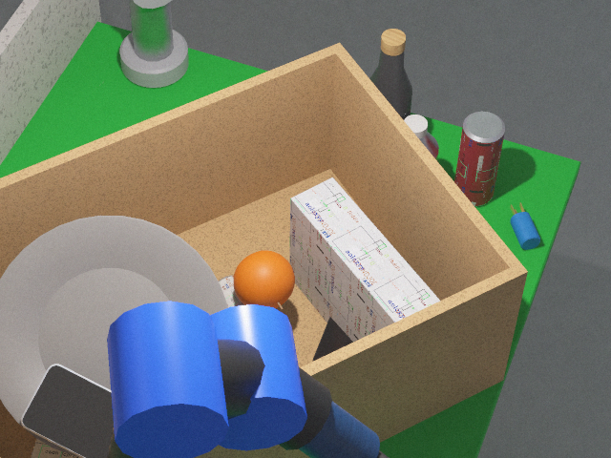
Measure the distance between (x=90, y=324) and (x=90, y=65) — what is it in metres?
0.572

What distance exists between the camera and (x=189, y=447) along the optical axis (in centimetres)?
116.5

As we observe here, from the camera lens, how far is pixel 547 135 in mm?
2961

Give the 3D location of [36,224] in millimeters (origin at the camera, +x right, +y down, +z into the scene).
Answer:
(-316, -5, 1757)

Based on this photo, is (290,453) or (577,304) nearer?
(290,453)

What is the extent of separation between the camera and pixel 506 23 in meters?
3.153

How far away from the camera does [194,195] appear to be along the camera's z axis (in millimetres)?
1875

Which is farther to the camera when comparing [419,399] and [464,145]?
[464,145]

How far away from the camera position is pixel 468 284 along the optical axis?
1739 millimetres

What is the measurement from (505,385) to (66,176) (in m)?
1.127

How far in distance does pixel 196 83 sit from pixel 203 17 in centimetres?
109.2

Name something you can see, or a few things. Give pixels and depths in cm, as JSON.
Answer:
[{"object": "charger", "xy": [524, 229], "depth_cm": 190.3}]

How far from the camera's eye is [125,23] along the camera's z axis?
123.39 inches

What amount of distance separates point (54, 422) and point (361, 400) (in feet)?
1.090

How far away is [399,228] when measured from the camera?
1.857 m

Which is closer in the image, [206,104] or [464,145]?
[206,104]

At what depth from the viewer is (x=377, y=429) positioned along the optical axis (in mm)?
1709

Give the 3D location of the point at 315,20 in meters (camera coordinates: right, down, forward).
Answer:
(0.021, -0.440, 3.149)
